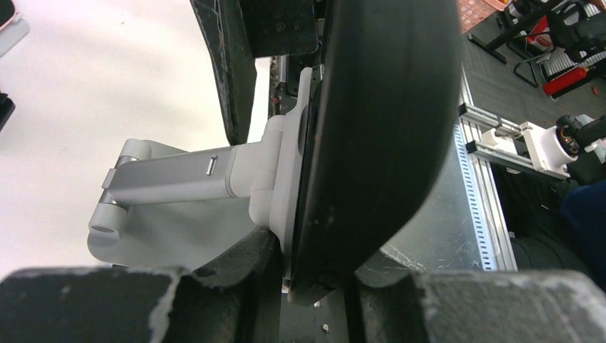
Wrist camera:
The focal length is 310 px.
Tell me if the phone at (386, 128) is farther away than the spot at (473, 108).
No.

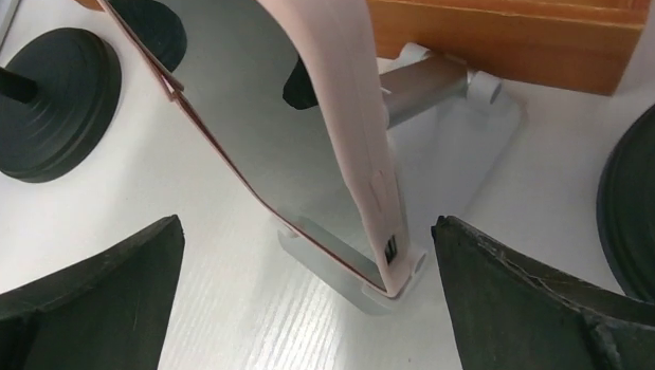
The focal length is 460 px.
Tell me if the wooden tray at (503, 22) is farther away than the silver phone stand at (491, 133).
No.

